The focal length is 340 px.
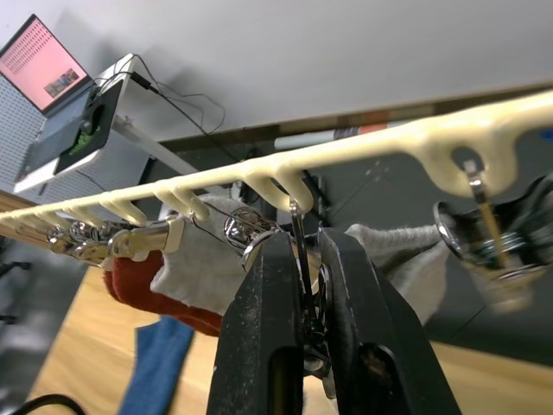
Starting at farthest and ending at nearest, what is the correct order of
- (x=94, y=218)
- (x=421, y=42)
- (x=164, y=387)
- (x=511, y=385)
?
(x=421, y=42) > (x=164, y=387) > (x=511, y=385) > (x=94, y=218)

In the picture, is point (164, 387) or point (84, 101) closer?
point (164, 387)

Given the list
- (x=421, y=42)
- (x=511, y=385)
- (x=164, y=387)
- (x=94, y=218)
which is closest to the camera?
(x=94, y=218)

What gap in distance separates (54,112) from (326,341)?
4.856ft

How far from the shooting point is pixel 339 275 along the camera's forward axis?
7.5 centimetres

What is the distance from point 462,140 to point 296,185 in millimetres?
42

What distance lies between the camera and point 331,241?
86 millimetres

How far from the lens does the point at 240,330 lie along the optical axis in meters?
0.064

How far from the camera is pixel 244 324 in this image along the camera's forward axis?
64 millimetres

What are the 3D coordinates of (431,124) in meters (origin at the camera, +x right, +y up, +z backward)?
(0.033, 0.017, -0.072)

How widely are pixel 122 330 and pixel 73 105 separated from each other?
980 mm

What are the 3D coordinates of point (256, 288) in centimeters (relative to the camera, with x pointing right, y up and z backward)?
(-0.4, -1.7, -7.1)

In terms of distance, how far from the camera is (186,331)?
0.403 m

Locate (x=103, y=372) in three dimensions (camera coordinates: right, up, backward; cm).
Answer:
(-23.9, -23.0, -46.0)

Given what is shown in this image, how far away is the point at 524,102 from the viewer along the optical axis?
6.5cm

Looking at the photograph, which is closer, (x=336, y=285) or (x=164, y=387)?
(x=336, y=285)

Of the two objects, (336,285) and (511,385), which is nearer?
(336,285)

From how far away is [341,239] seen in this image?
8.6 centimetres

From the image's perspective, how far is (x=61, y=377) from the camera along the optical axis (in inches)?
19.98

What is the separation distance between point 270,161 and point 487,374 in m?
0.261

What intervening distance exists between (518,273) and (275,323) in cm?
6.2

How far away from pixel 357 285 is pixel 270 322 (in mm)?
20

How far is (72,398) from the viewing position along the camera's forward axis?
471 millimetres
